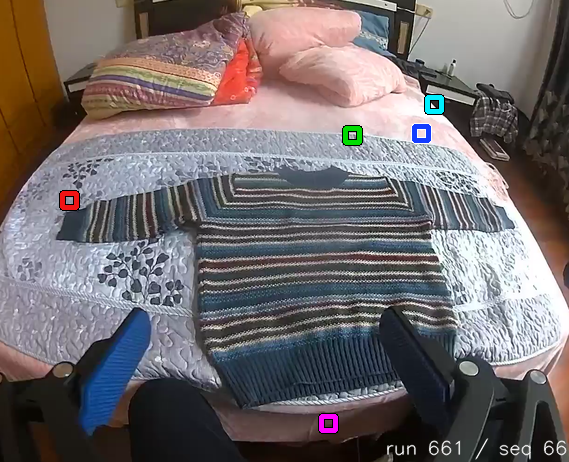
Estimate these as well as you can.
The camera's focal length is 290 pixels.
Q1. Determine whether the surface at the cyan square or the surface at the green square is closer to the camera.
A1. surface at the green square

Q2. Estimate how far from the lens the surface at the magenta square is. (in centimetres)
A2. 49.4

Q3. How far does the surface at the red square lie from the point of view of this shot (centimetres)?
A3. 64.3

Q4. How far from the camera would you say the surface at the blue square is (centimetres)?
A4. 103.5

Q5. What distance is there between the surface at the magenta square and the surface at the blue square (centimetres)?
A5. 107.5

